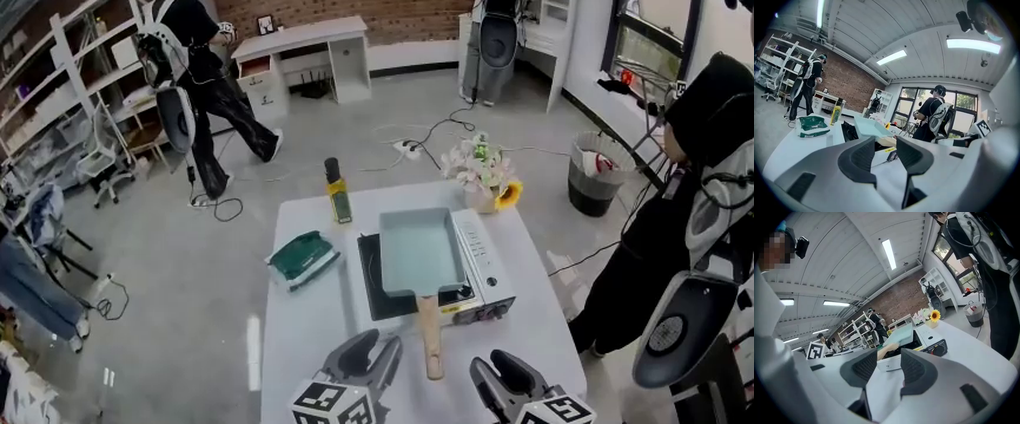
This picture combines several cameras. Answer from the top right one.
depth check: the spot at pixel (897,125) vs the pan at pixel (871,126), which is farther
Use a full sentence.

Of the spot at pixel (897,125) and the pan at pixel (871,126), the more remote from the camera is the spot at pixel (897,125).

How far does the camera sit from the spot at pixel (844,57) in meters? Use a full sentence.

The spot at pixel (844,57) has a depth from the camera of 2.1 meters.

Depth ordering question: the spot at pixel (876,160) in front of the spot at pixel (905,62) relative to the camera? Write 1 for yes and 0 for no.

1

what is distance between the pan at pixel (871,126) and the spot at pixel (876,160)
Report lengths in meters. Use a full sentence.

The vector from the pan at pixel (871,126) to the spot at pixel (876,160) has a length of 0.2 meters.

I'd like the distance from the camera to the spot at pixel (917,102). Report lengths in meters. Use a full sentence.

The distance between the lens and the spot at pixel (917,102) is 2.9 meters.

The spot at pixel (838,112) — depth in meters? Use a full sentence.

The camera is separated from the spot at pixel (838,112) by 0.4 meters.

